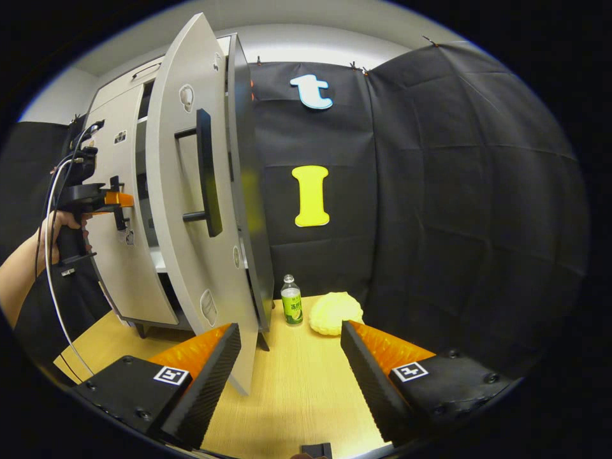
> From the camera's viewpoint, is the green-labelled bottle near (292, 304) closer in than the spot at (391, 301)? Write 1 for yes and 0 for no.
1
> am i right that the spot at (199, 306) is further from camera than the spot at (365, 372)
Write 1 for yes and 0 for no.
1
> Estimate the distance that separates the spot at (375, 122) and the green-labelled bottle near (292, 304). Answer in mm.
713 millimetres
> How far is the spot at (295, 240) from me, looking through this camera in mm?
603 millimetres
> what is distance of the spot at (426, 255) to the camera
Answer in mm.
566 millimetres
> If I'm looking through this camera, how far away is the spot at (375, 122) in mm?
618 millimetres
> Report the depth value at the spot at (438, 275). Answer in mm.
531 millimetres
